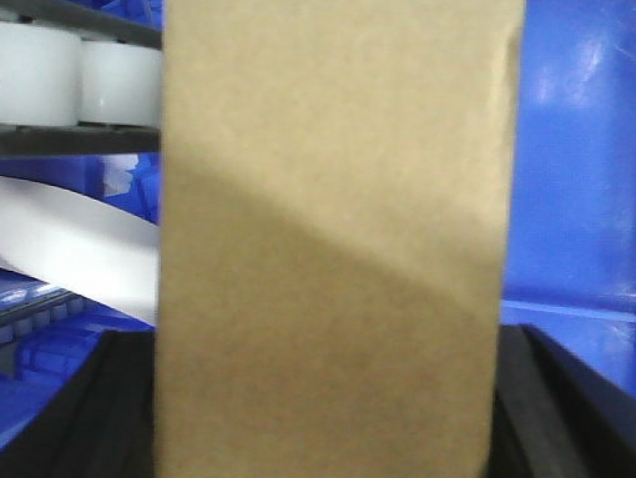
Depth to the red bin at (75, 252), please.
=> not in this picture
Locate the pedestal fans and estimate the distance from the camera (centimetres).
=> not in frame
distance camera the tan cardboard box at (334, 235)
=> 8 cm
